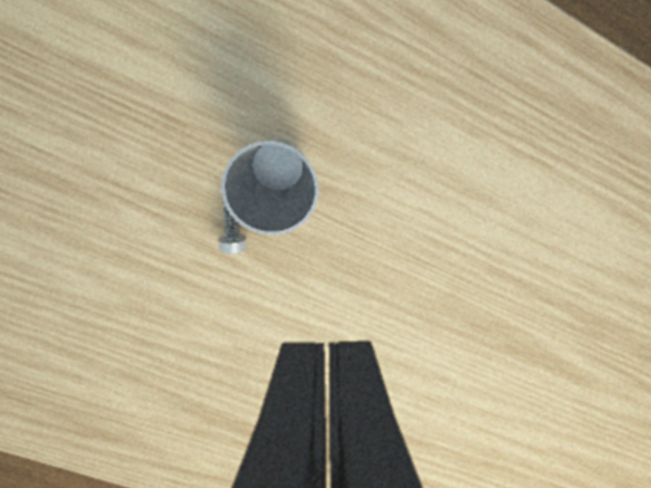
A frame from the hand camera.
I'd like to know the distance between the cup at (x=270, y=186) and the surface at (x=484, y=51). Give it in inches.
Roughly 9.8 in
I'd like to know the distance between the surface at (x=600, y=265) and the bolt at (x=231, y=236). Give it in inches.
Roughly 16.9 in
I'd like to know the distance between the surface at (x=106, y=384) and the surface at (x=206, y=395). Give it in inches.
Roughly 4.9 in
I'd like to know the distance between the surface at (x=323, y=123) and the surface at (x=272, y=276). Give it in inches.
Roughly 7.1 in
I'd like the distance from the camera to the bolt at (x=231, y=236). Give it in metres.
Roughly 0.466 m
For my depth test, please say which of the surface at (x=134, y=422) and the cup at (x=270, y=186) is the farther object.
The surface at (x=134, y=422)
